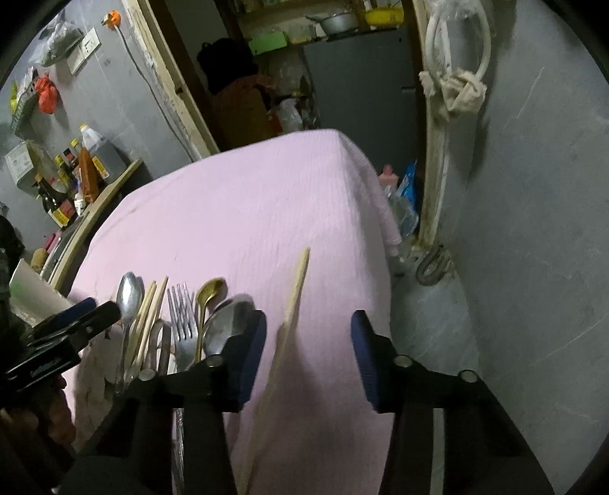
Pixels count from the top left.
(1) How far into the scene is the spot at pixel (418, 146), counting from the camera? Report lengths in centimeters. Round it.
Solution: 71 centimeters.
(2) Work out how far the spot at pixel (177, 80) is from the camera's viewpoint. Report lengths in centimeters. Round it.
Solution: 44 centimeters.
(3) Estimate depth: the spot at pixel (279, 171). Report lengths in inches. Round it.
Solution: 10 inches.
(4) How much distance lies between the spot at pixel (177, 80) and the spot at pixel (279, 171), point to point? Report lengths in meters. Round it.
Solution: 0.56 meters.
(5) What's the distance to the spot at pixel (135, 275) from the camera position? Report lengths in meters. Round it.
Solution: 0.21 meters.
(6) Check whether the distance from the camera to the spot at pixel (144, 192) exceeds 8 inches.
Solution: Yes.
